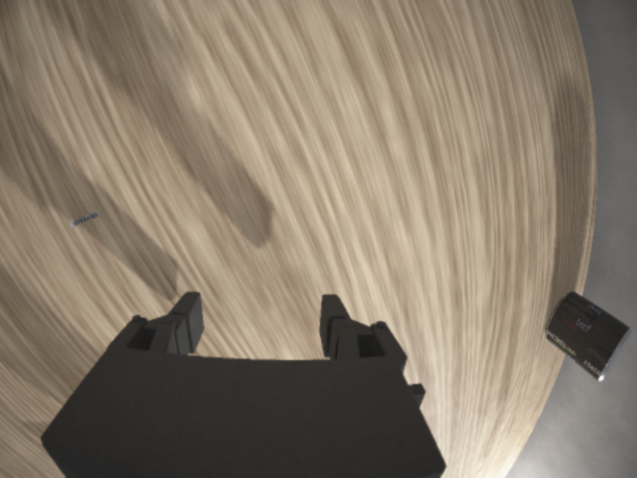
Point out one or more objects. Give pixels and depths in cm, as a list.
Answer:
- can (587, 335): 25.8 cm
- bolt (84, 219): 12.5 cm

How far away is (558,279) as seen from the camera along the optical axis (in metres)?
0.29

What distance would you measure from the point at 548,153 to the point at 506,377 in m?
0.28

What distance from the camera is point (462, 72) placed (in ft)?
0.55

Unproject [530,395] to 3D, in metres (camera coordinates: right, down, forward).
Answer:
(0.378, 0.265, 0.407)

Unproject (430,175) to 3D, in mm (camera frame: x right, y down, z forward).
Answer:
(71, -39, 184)

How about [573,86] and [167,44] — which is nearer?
[167,44]

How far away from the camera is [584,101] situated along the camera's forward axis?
220 millimetres

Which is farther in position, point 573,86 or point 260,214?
point 573,86

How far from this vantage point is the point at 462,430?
0.35m

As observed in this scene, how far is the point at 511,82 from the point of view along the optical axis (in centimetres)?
18.2

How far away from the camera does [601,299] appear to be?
326 mm

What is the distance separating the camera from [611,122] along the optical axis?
229 mm

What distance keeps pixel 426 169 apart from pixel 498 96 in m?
0.09

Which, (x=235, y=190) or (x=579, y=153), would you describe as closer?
(x=235, y=190)

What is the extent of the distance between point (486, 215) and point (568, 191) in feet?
0.46

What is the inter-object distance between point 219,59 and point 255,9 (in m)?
0.03

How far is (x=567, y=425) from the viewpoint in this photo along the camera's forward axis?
43.9 centimetres
